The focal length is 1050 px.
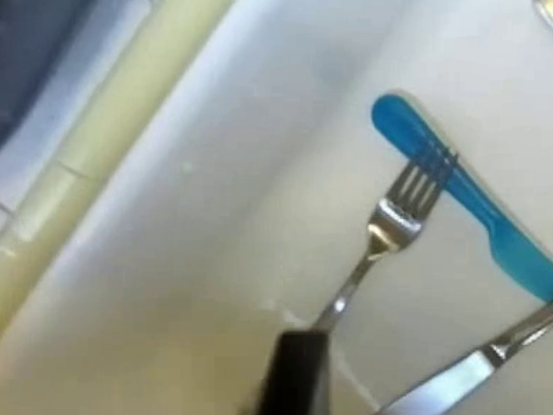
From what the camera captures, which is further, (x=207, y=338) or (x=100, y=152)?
(x=207, y=338)

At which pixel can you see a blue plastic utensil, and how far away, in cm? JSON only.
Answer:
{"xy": [519, 255], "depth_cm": 56.1}

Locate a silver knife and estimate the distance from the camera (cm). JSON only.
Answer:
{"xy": [490, 362], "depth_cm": 57.0}

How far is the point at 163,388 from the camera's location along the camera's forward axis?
2.073 feet

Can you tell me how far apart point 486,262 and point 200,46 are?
21.5 cm

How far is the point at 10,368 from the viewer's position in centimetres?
50.2

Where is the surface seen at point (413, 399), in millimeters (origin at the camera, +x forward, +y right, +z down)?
(588, 78, 110)

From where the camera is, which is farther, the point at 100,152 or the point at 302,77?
the point at 302,77

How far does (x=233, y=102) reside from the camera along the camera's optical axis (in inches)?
19.00

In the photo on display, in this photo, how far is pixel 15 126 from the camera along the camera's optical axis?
0.449 meters

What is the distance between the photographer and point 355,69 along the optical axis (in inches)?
22.53

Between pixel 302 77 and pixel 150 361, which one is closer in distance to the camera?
pixel 302 77

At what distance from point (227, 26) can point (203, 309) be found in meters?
0.226

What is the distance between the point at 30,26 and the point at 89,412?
25.0 centimetres

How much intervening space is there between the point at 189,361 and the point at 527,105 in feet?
0.812

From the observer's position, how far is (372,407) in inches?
23.54

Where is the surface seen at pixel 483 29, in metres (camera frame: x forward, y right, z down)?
(0.554, 0.111, -0.095)

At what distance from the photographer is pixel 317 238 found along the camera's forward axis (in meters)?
0.596

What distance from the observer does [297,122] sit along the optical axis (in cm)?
57.4
